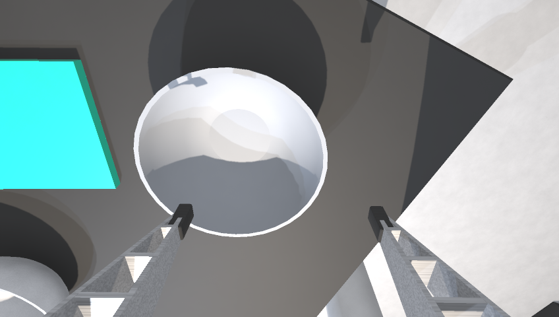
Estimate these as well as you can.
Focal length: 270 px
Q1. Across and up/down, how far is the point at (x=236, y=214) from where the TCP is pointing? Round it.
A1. Getting the TCP in line with the point at (x=236, y=214) takes 0.04 m left and 0.05 m down.

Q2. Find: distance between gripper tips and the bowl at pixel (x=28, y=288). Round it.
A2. The distance separating the bowl at pixel (x=28, y=288) from the fingertips is 0.26 m.

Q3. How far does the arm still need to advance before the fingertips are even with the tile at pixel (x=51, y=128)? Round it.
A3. The fingertips would come level with the tile at pixel (x=51, y=128) after a forward move of 0.08 m.

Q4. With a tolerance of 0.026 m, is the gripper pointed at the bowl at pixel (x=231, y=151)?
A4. No

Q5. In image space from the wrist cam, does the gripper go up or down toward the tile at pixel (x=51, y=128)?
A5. In this camera frame, the fingers aim at the tile at pixel (x=51, y=128) once they move up.

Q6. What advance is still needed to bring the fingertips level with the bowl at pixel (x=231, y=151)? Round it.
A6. Looking down the gripper's axis, the fingertips are behind the bowl at pixel (x=231, y=151) by 0.08 m.

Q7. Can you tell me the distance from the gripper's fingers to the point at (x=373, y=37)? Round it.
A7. The point at (x=373, y=37) is located 0.14 m from the end effector's fingertips.

